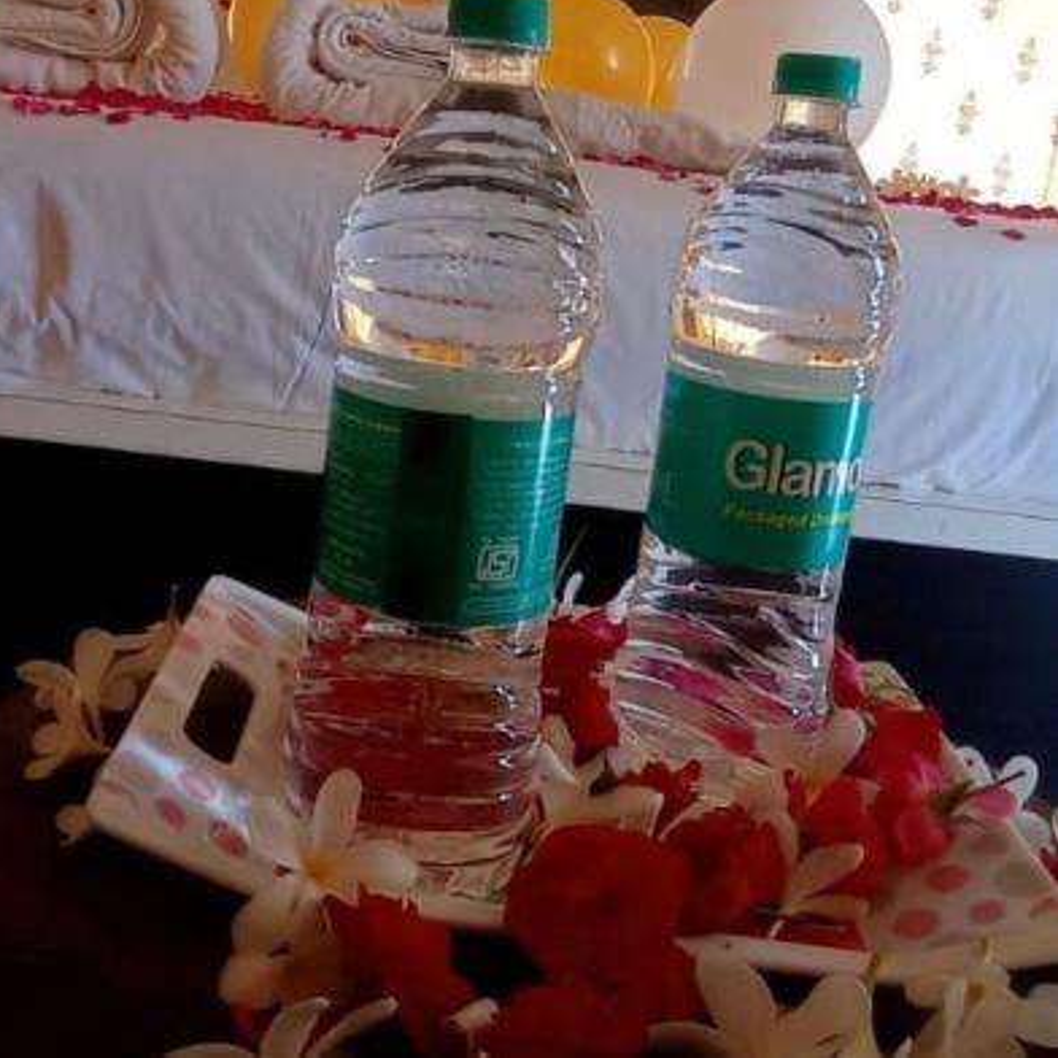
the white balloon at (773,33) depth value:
3.2 metres
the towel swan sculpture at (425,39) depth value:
2.7 metres
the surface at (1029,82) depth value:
4.4 metres
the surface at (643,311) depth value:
2.3 metres
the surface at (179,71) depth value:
2.6 metres
